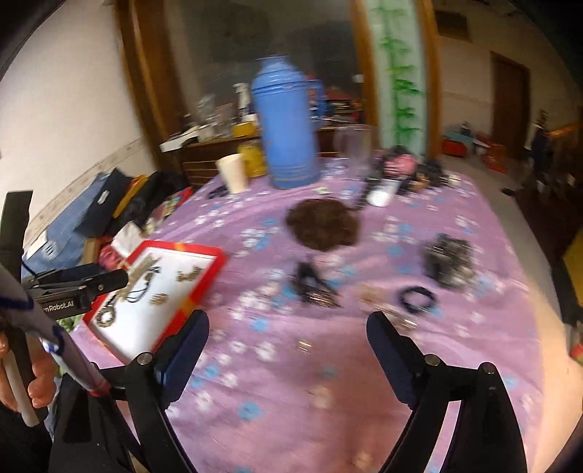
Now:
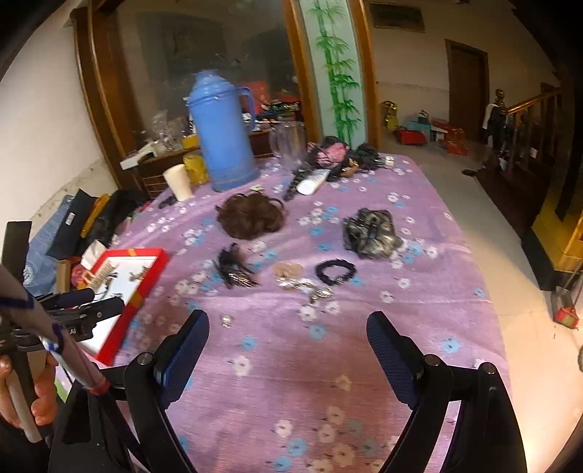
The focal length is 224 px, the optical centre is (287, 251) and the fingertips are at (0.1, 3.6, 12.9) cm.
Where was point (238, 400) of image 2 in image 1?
[318, 434]
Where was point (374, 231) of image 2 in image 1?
[453, 261]
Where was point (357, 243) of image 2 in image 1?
[438, 271]
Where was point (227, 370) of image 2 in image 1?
[307, 402]
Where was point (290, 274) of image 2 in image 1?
[374, 298]
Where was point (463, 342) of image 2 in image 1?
[518, 379]
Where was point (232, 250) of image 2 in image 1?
[309, 262]
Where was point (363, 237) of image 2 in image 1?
[445, 265]
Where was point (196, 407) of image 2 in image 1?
[266, 439]
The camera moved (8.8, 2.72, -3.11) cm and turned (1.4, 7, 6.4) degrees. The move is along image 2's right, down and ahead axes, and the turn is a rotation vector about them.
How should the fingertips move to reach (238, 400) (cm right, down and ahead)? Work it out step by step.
Same point in image 1: (318, 434)
Lens distortion: too large to triangulate
Depth: about 21.0 cm
Right of the camera: about -5.6 cm
Down from the camera: about 17.1 cm
From the fingertips = (right, down, depth) - fingertips = (-5.6, 17.1, 21.0) - (0.1, 3.6, 12.9) = (-5.7, 13.5, 8.1) cm
Between the fingers? no
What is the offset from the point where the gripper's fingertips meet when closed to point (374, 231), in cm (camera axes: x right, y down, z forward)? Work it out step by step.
Same point in image 1: (453, 261)
Lens distortion: too large to triangulate
Depth: about 33.1 cm
Right of the camera: about 13.6 cm
Down from the camera: about -3.0 cm
From the fingertips = (right, down, depth) - fingertips = (13.6, -3.0, 33.1) - (0.1, 3.6, 12.9) = (13.5, -6.6, 20.2) cm
Between the fingers? no
